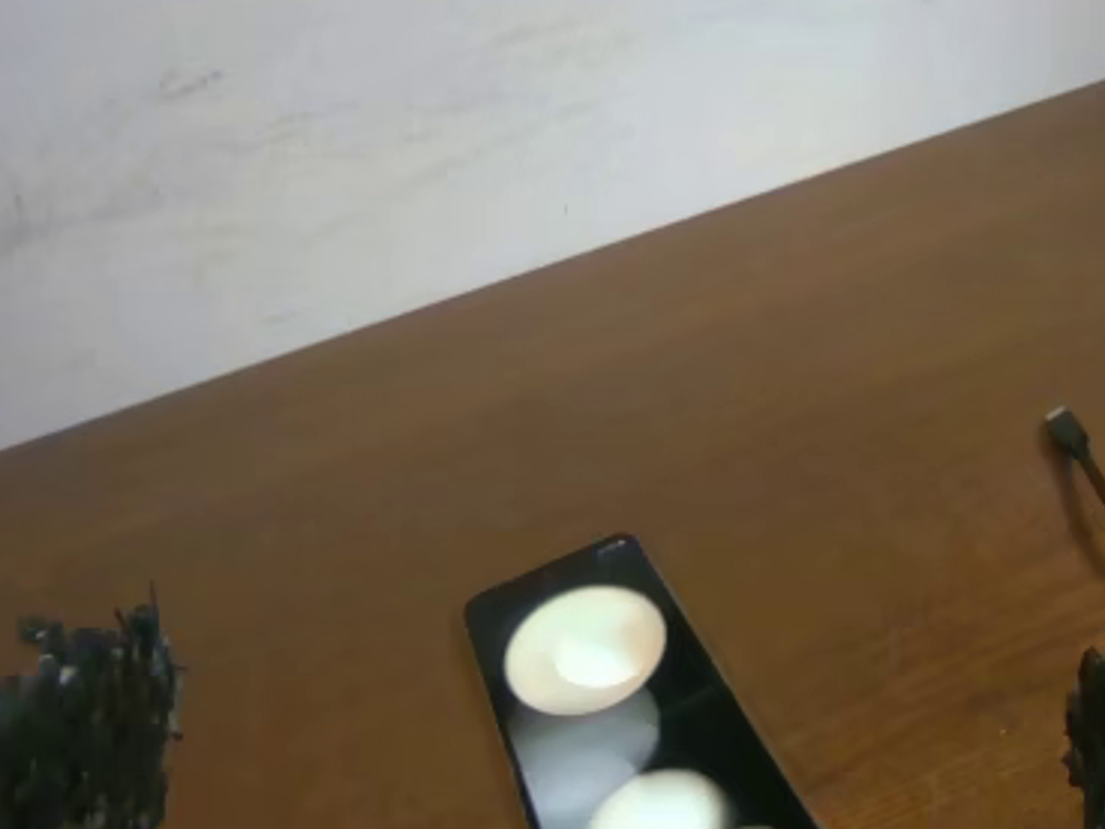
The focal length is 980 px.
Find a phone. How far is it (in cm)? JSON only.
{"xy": [656, 791], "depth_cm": 28.3}
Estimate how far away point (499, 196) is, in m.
0.619
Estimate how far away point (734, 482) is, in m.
0.407
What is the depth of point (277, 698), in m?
0.358
